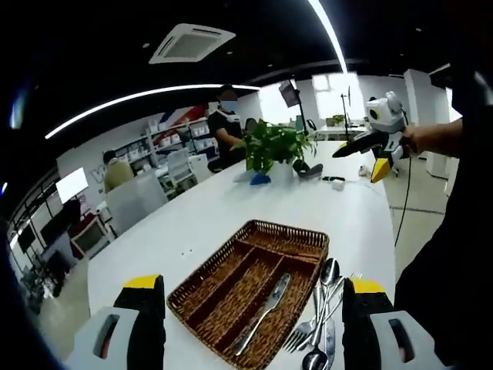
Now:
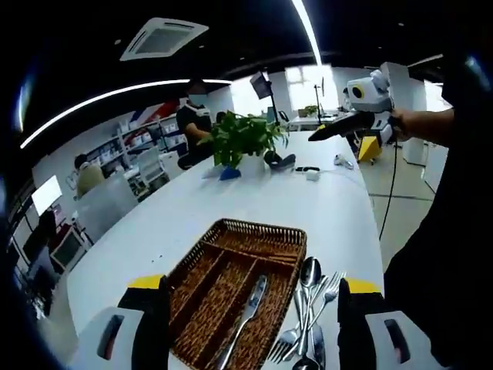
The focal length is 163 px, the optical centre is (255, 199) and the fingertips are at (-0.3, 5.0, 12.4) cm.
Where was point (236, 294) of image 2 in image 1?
[262, 287]
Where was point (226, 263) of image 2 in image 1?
[254, 259]
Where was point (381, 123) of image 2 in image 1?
[393, 145]
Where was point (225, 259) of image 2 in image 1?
[254, 255]
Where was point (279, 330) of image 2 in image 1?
[296, 321]
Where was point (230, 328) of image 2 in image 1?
[252, 317]
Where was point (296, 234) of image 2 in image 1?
[320, 237]
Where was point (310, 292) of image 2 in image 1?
[328, 289]
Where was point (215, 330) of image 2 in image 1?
[237, 318]
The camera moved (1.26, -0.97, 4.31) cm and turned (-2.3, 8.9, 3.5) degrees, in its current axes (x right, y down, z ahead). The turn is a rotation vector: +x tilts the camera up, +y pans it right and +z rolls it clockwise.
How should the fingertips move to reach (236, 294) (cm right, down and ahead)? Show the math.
Same point in image 1: (262, 287)
Lens distortion: too large to triangulate
Depth ~ 25.1 cm
Right of the camera ~ -3.3 cm
Down from the camera ~ 16.7 cm
From the fingertips = (right, down, depth) - fingertips = (-3.3, 16.7, 25.1) - (-0.3, 5.0, 12.4) = (-3.0, 11.7, 12.7) cm
Is that point where the fingertips would close? no
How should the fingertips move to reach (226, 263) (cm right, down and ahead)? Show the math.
Same point in image 1: (254, 259)
Lens distortion: too large to triangulate
Depth ~ 35.8 cm
Right of the camera ~ -6.9 cm
Down from the camera ~ 14.9 cm
From the fingertips = (right, down, depth) - fingertips = (-6.9, 14.9, 35.8) - (-0.3, 5.0, 12.4) = (-6.6, 9.9, 23.4) cm
Is that point where the fingertips would close? no
